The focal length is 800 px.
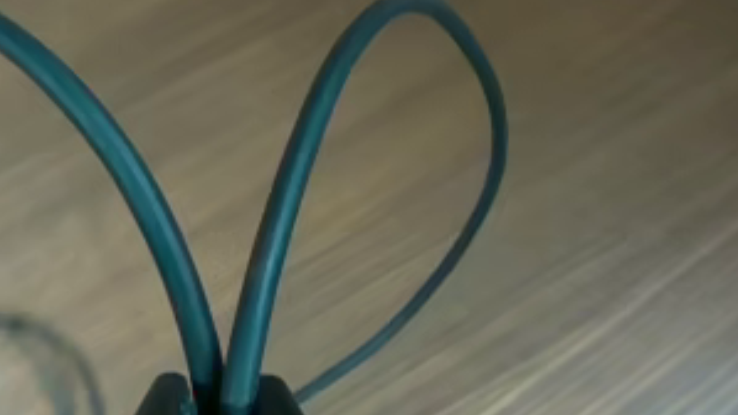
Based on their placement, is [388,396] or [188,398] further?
[388,396]

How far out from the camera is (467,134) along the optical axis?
1.664 feet

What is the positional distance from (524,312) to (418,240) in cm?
6.9

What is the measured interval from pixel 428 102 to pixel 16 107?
0.859 ft

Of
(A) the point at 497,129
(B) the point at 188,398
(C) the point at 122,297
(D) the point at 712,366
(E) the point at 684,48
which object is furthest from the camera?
(E) the point at 684,48

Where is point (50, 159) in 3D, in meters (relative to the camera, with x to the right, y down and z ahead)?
(-0.196, -0.028, 0.469)

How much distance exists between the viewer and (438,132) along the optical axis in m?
0.506

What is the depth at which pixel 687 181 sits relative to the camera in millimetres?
513

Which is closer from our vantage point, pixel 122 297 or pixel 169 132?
pixel 122 297

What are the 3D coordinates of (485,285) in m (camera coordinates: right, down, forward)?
(0.062, 0.042, 0.475)

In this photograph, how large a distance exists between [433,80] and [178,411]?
0.453 metres

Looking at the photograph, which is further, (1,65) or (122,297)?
(1,65)

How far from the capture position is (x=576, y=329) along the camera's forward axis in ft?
1.554

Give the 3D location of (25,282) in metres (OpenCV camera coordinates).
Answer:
(-0.197, 0.045, 0.442)

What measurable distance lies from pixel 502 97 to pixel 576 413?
18.7cm

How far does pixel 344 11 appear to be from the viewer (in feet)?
1.735

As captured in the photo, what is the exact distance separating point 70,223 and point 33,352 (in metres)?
0.076

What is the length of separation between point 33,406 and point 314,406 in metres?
0.152

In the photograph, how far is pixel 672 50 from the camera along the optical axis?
1.787ft

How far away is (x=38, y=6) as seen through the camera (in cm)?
50.5

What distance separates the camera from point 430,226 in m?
0.484

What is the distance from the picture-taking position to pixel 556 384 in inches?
18.19

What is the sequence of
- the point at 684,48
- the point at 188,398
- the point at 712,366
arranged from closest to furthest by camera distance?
the point at 188,398 < the point at 712,366 < the point at 684,48
